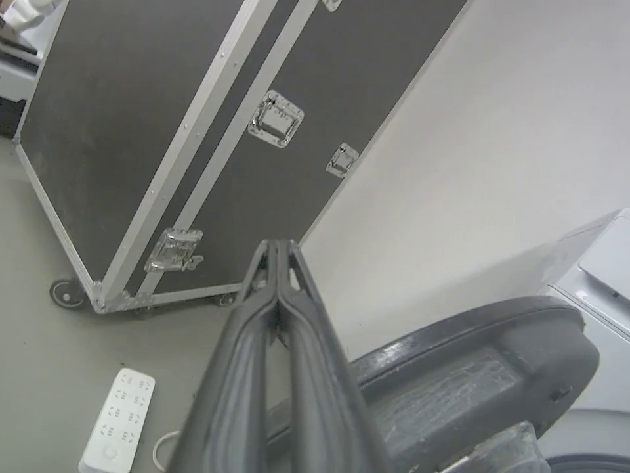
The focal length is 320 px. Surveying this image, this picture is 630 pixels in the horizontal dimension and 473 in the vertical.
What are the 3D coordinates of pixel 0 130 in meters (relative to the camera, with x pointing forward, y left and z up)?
(1.224, 1.382, 0.469)

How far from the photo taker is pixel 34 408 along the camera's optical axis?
576 millimetres

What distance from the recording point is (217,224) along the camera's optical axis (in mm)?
815

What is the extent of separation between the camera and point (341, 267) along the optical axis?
3.896 ft

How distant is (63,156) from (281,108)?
0.660 metres

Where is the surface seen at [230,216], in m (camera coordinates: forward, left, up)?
(0.831, 0.225, 0.052)

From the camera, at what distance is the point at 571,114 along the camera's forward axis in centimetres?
85.2

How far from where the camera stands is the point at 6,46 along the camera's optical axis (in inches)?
39.98

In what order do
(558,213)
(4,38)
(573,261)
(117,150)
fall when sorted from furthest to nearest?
(4,38)
(558,213)
(117,150)
(573,261)

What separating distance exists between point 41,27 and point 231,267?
119.0 centimetres

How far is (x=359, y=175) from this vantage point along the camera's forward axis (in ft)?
3.907

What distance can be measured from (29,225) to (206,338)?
70.4 cm

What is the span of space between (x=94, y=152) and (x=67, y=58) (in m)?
0.423

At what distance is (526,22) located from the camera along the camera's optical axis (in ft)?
3.068

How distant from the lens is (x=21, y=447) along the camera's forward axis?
51.5 centimetres

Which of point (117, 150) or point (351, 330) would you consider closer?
point (117, 150)

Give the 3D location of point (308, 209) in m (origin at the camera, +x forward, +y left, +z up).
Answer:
(1.129, 0.022, 0.092)

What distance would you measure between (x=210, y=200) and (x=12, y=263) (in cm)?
63.1

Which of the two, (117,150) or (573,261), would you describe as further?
(117,150)

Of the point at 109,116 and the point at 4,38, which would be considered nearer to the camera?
the point at 109,116

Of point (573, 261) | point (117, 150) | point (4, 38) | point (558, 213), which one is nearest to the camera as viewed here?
point (573, 261)

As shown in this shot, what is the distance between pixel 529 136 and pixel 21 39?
1778mm

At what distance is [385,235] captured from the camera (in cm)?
111.2
